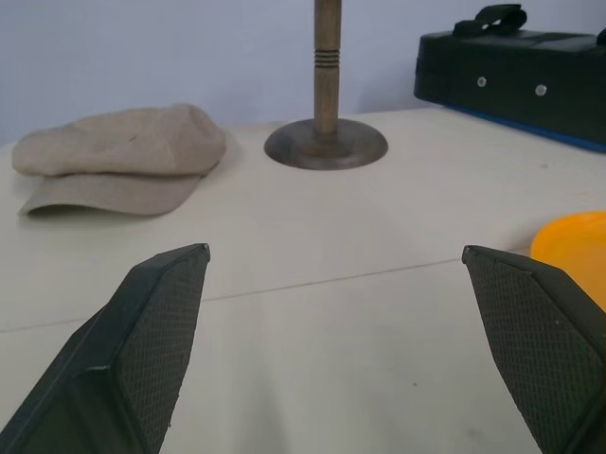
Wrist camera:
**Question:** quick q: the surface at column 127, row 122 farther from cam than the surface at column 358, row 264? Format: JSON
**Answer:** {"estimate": true}

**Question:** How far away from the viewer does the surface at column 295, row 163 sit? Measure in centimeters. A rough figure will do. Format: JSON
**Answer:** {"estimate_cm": 44}

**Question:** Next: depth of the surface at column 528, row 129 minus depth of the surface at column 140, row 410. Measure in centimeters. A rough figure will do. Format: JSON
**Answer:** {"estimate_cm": 46}

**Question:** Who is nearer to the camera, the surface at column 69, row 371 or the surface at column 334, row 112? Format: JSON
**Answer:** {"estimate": "surface at column 69, row 371"}

